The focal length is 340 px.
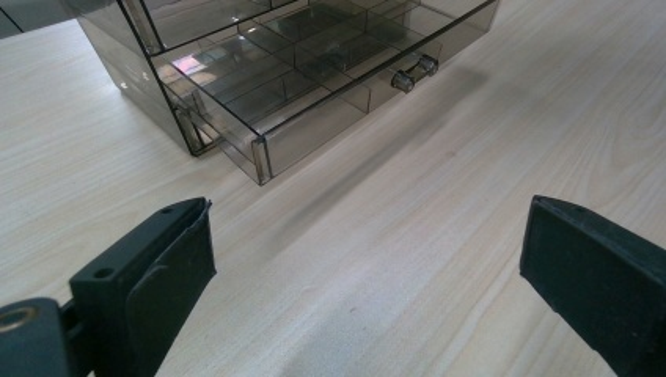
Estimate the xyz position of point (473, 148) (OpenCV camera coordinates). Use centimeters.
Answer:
(9.3, -2.7, 22.5)

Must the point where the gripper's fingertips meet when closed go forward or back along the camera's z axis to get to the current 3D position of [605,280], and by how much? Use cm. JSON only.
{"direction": "back", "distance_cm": 4.8}

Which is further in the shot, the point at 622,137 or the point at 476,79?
the point at 476,79

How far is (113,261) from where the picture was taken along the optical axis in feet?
0.205

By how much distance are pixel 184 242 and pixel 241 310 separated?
0.094 metres

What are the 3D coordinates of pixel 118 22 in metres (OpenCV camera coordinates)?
(-0.108, -0.084, 0.170)

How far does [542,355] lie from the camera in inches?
5.56

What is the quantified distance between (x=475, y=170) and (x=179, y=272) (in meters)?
0.186

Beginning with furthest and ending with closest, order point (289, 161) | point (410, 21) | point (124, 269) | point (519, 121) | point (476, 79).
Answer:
1. point (410, 21)
2. point (476, 79)
3. point (519, 121)
4. point (289, 161)
5. point (124, 269)

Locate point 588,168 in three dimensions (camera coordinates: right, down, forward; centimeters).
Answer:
(15.8, -1.2, 21.0)

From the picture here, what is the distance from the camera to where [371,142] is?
0.232 meters

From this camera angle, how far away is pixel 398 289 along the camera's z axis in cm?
16.3

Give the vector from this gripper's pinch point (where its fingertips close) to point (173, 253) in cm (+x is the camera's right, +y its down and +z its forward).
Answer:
(-4.4, 0.6, -4.1)

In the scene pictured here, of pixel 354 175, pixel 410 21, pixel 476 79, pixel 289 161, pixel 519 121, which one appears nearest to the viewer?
pixel 289 161

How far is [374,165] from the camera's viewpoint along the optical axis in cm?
21.8

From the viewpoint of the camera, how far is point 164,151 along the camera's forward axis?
0.761ft

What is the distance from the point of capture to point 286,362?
14.4 centimetres

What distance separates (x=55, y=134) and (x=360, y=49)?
0.796 feet

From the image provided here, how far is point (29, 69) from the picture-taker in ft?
0.998

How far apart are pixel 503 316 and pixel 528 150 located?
0.120m

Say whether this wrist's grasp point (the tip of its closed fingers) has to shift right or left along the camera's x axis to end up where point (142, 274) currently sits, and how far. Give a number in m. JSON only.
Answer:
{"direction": "left", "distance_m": 0.046}

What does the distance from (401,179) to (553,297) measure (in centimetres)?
13.5

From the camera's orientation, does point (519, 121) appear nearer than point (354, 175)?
No

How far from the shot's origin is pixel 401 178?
21.0cm

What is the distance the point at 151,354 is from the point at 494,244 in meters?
0.163

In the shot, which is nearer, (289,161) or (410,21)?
(289,161)

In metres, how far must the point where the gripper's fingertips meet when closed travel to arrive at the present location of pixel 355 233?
0.073
